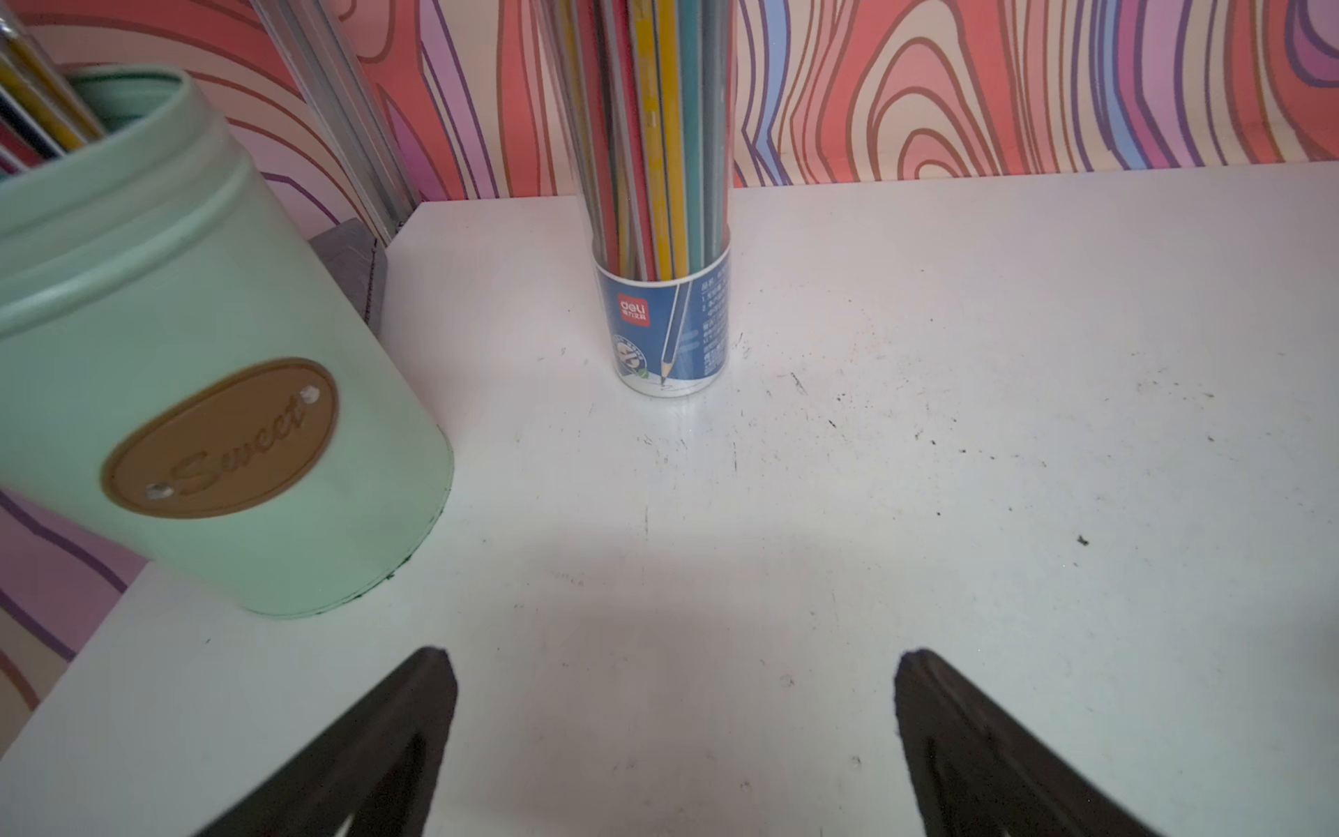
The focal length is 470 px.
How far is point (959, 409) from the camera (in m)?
0.23
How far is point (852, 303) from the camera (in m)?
0.29
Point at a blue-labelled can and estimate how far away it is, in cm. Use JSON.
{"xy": [667, 318], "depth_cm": 20.7}
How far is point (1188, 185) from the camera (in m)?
0.34
